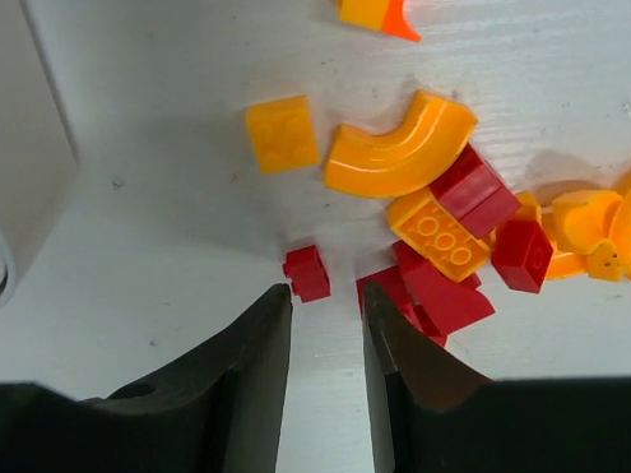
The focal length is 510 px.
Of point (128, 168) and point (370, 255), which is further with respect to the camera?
point (370, 255)

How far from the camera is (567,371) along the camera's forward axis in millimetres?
201

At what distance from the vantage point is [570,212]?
0.14m

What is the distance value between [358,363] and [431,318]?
0.144 ft

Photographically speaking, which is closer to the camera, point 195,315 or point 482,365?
point 195,315

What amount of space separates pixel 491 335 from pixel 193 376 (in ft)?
0.45

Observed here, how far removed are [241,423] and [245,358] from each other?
1.3 cm

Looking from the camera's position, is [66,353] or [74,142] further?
[66,353]

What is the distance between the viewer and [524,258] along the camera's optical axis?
14.7 cm

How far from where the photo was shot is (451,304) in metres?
0.16

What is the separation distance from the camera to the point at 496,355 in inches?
7.59

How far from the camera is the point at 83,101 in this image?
0.13 metres

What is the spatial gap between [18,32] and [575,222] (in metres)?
0.15

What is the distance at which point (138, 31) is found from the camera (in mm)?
121

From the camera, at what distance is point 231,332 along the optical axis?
0.345ft

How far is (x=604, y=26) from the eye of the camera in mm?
124

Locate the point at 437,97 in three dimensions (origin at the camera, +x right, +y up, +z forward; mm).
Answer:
(32, 36, 129)

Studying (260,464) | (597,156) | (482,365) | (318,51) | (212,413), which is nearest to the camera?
(212,413)

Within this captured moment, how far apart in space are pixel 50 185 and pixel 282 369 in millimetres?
71

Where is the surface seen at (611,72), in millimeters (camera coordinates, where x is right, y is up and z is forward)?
(80, 45, 131)

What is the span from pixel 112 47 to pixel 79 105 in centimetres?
1.8

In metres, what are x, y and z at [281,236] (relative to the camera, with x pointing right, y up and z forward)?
(-0.010, 0.000, 0.156)

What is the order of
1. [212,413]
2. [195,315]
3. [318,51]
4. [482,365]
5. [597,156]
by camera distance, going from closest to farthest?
[212,413], [318,51], [597,156], [195,315], [482,365]
